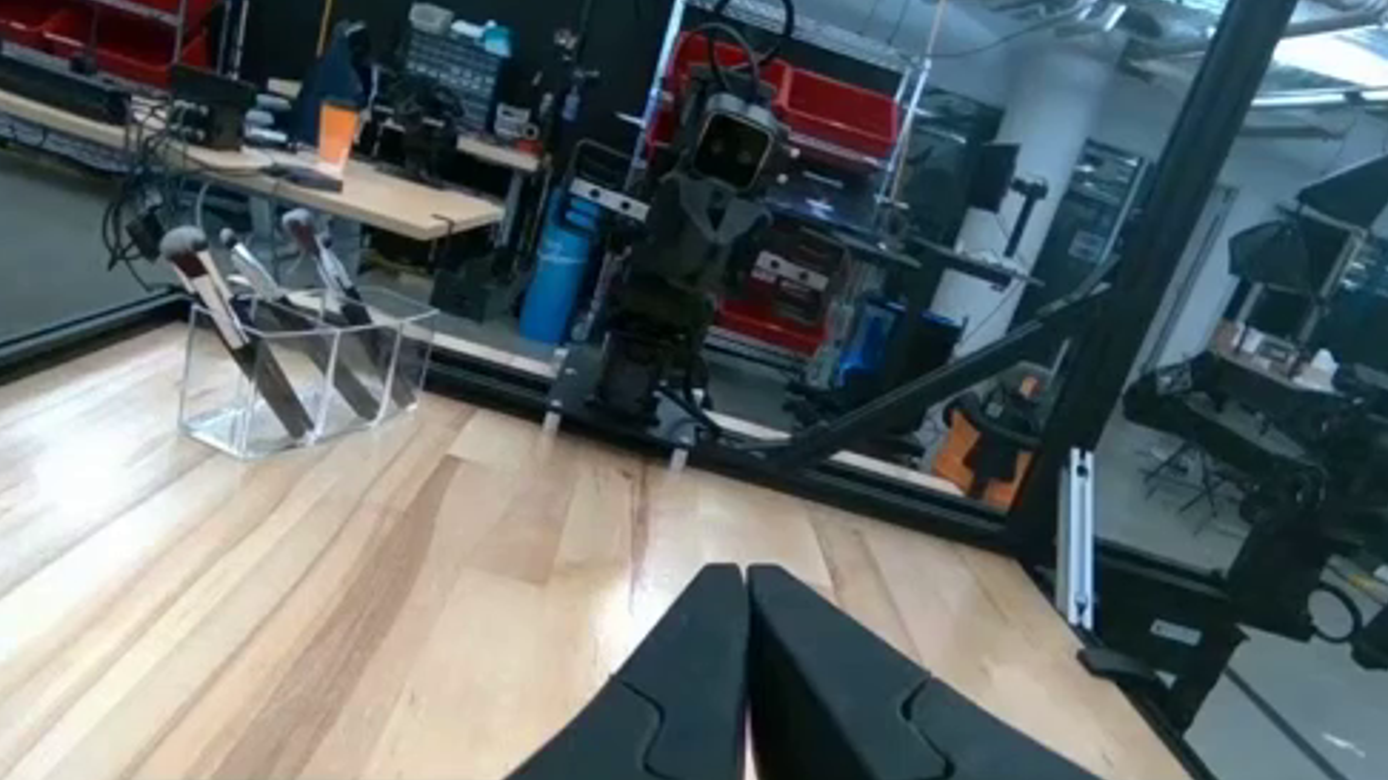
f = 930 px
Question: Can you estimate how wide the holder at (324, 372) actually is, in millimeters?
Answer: Approximately 99 millimetres.

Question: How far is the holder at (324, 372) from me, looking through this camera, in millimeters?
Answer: Approximately 596 millimetres.

